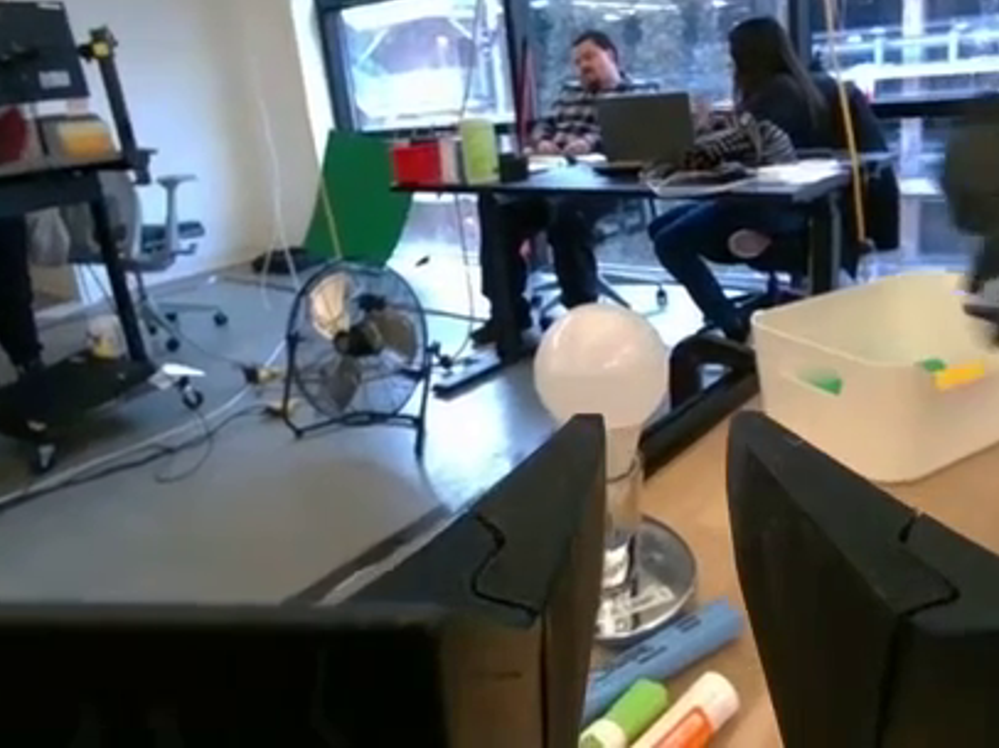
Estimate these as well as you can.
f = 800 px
Imagine the robot picked up the marker at (702, 712) and placed it at the white bin at (818, 353). Would it have moved the object closer to the camera or farther from the camera?
farther
Which lateral direction should the end effector move to get clear of the white bin at (818, 353)?
left
moving the gripper right: does that increase its distance from the marker at (702, 712)?
no
To get to the marker at (702, 712), does the white bin at (818, 353) need to travel up or down in the frame?
down
